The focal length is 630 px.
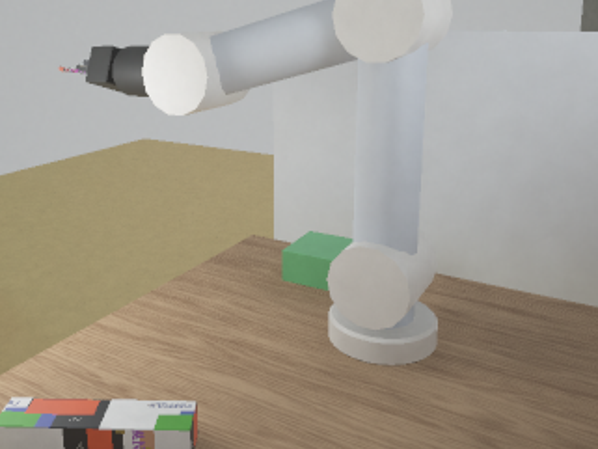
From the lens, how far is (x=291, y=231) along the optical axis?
126.9 cm

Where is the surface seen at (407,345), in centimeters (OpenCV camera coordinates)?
(12.4, 13.7, 76.9)

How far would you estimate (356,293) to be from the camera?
2.526 feet

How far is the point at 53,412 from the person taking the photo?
61.4cm

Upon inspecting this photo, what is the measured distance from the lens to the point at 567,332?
86.4 cm

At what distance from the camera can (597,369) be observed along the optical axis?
78.2cm

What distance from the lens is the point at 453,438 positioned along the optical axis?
0.66 metres

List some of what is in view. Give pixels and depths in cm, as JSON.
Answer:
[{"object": "box", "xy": [312, 259], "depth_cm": 96.4}]

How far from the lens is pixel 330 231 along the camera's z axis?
1.23m

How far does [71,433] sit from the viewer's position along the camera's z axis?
23.46 inches
